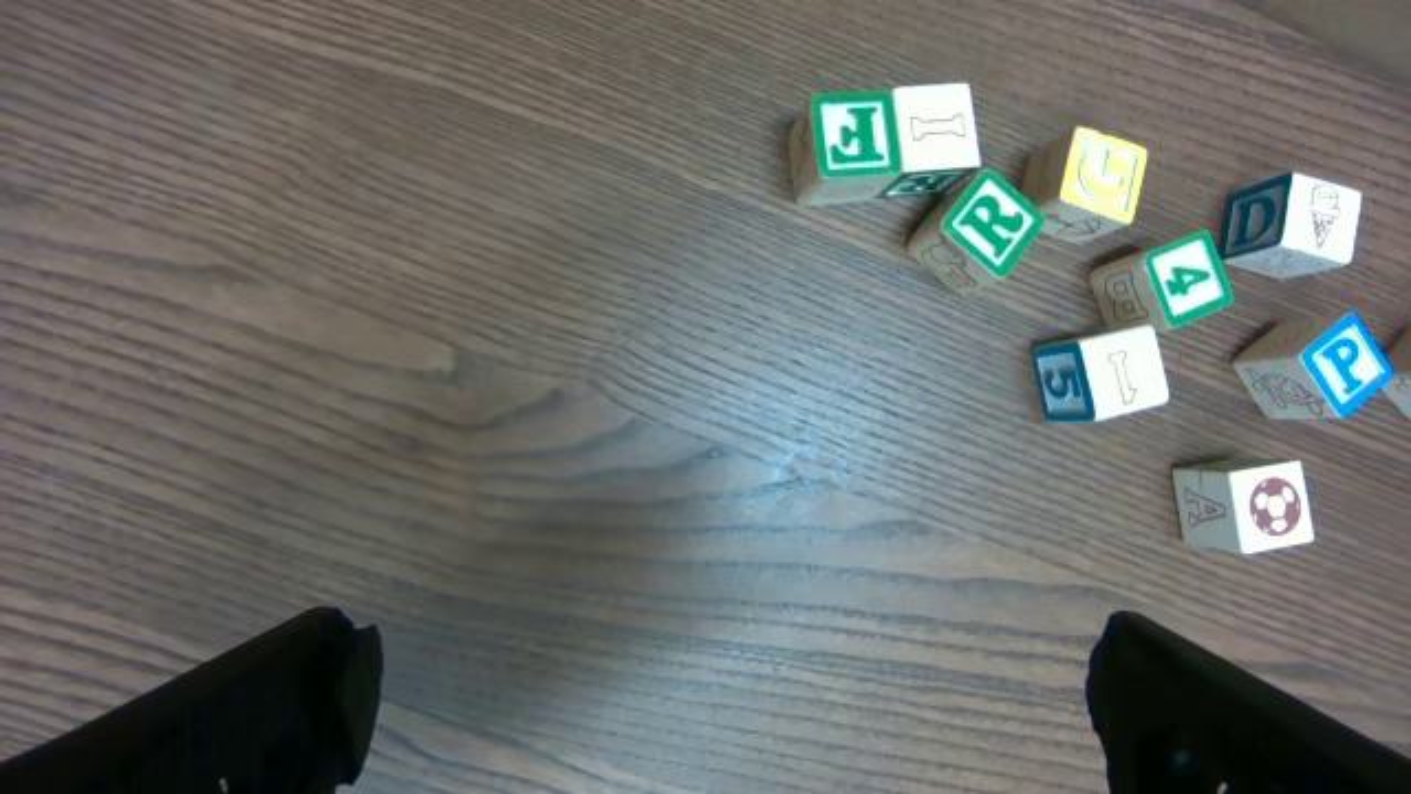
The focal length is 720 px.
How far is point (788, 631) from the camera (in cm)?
26.4
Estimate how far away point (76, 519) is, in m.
0.23
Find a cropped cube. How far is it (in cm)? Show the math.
Pixel: (1290, 217)
Edges: (1282, 276), (1298, 173)
Apparent size = sqrt((1298 - 1282)^2 + (276 - 173)^2) = 104 px
Real size: about 4.1 cm
Distance = focal length * real size / apparent size = 720 * 4.1 / 104 = 28.4 cm
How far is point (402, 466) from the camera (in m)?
0.25
